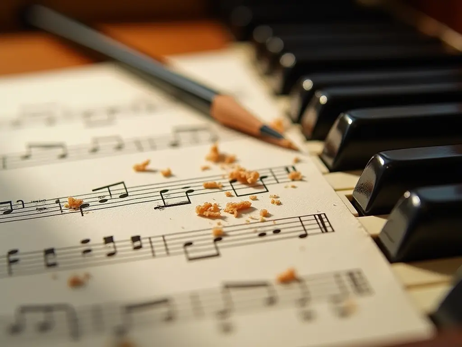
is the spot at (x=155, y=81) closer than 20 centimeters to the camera No.
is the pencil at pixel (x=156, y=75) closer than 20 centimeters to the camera No.
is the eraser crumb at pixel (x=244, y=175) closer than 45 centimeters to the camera Yes.
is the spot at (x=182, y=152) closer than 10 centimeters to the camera No.
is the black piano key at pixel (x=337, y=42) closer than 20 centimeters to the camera No.
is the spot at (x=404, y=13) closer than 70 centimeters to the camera Yes.
